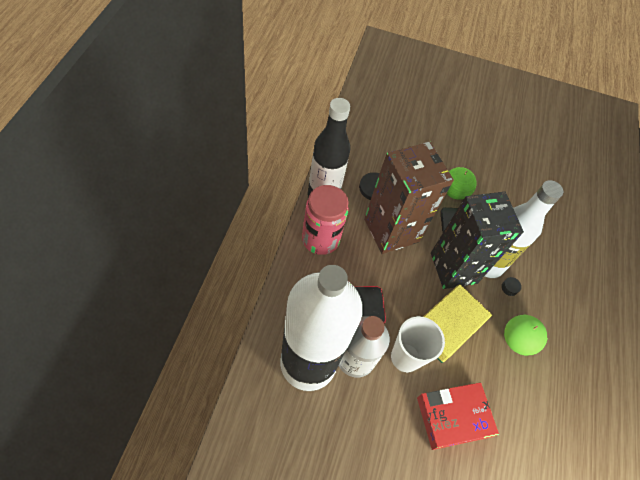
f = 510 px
From the lens, the box seen at <406, 196> is about 0.745 m away.
Measured from the camera, the spot at <562, 275> is 0.918 m away.
Of the cap seen at <511, 286> and the bottle seen at <365, 347>, the one with the larger depth is the cap.
